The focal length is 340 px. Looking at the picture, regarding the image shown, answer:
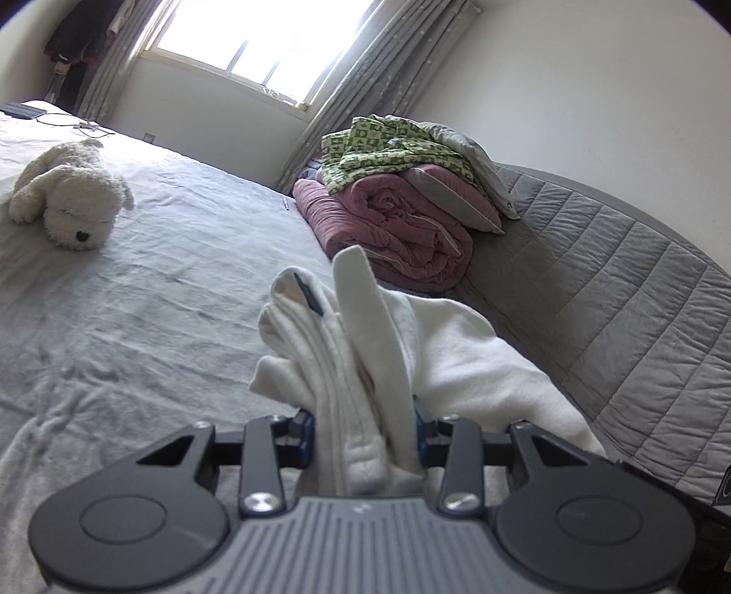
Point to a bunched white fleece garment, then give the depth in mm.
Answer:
(438,357), 172 mm

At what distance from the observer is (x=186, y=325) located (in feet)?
1.253

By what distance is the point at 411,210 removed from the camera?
1.026 m

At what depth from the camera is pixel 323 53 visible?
2042 mm

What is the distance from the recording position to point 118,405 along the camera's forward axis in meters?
0.233

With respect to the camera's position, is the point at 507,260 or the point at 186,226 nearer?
the point at 186,226

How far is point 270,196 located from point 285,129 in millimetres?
1242

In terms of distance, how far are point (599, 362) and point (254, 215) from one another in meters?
1.028

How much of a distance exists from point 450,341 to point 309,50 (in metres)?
2.819

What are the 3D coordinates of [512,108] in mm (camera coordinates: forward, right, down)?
(1401, 790, -1112)

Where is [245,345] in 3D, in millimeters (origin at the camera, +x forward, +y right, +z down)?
(418, -147, 30)

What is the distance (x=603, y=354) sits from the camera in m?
0.699

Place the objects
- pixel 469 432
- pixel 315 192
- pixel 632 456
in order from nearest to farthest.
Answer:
1. pixel 469 432
2. pixel 632 456
3. pixel 315 192

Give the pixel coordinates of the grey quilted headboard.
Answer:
(617,283)

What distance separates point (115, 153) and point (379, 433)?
1174mm

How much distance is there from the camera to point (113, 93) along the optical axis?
1464 mm

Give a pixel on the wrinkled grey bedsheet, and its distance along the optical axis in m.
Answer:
[159, 292], 0.397 m

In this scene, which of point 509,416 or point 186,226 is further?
point 186,226

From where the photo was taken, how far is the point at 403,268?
1064 millimetres

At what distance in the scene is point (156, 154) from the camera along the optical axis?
0.983 metres
